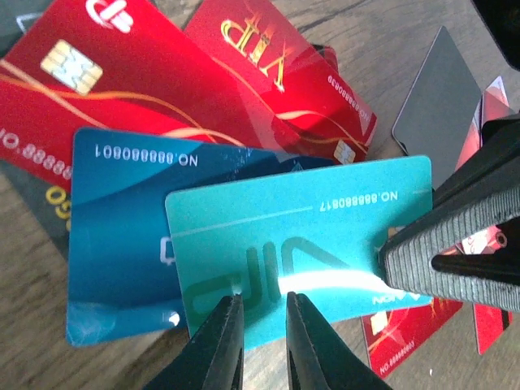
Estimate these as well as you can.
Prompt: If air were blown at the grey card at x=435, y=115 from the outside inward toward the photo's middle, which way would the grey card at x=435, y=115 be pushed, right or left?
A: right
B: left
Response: B

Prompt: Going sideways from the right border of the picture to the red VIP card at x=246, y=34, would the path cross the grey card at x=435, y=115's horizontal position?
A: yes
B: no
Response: A

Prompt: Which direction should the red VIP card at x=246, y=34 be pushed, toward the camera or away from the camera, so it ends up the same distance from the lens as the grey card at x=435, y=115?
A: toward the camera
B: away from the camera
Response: B

